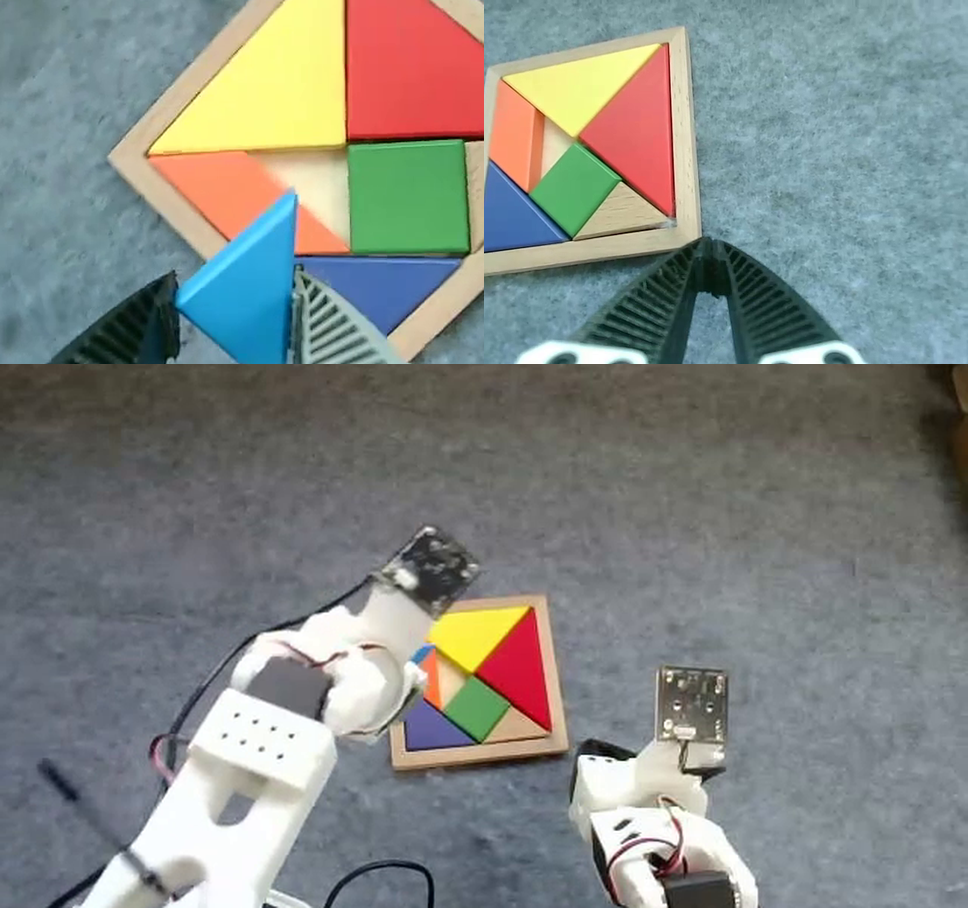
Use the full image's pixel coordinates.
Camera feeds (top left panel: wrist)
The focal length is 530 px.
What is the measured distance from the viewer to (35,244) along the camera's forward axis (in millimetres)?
195

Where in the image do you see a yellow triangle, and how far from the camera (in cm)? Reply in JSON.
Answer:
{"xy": [279, 72], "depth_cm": 17.7}

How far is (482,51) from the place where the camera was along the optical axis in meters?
0.17

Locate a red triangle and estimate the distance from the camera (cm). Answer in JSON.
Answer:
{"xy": [428, 63], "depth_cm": 16.9}

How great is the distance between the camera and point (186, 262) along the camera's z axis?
184 millimetres

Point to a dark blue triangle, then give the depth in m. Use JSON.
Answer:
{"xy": [384, 285], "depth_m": 0.164}

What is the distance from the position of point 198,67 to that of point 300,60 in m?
0.03

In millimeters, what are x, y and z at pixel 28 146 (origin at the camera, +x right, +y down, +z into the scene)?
(-82, -14, 200)

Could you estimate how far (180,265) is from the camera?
0.605 ft

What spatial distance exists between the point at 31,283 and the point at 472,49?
0.17 metres

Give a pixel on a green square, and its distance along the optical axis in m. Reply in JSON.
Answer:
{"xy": [407, 196], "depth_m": 0.165}

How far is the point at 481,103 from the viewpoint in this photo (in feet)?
0.54

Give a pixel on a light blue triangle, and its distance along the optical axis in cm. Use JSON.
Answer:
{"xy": [243, 296], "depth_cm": 11.4}

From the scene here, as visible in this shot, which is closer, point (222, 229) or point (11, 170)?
point (222, 229)

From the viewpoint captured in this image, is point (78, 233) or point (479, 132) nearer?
point (479, 132)

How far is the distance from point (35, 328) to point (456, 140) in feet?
0.52

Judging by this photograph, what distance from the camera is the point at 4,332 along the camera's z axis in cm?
19.3

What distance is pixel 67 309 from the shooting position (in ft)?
0.62

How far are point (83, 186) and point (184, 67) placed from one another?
0.06 m

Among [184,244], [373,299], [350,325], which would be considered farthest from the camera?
[184,244]

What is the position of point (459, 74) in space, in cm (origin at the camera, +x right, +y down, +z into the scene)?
(6.6, -3.2, 16.7)

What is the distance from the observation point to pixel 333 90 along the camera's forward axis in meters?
0.17
